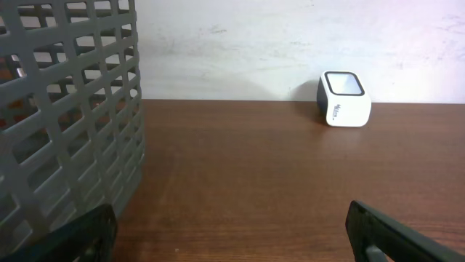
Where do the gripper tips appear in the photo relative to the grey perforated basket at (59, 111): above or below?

below

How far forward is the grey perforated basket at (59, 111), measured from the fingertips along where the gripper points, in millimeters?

80 millimeters

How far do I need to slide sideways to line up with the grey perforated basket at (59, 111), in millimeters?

120 millimeters to the left

